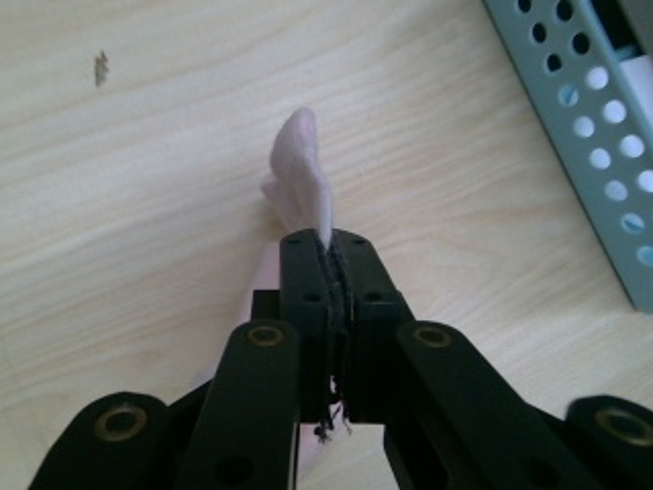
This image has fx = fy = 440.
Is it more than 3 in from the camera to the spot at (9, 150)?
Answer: yep
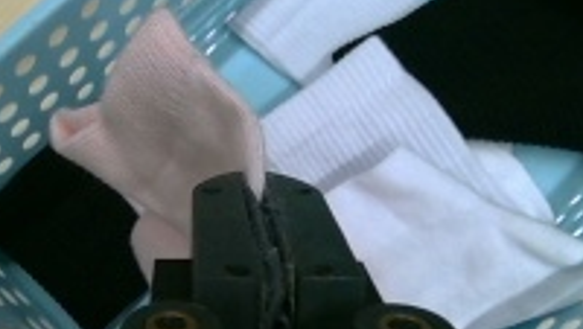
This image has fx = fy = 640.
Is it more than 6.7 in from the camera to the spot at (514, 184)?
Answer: yep
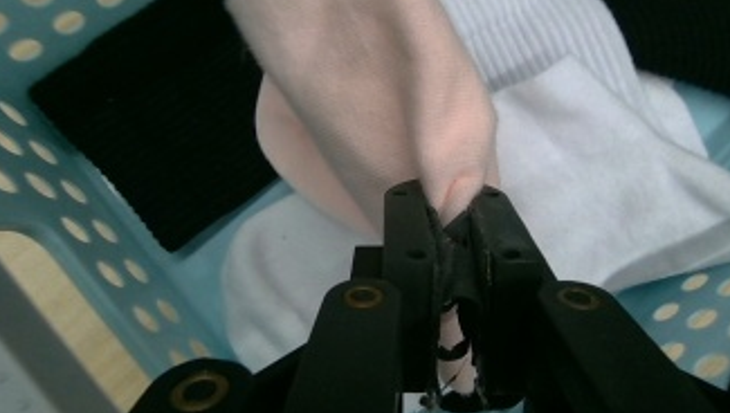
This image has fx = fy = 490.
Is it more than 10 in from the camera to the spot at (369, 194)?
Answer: nope
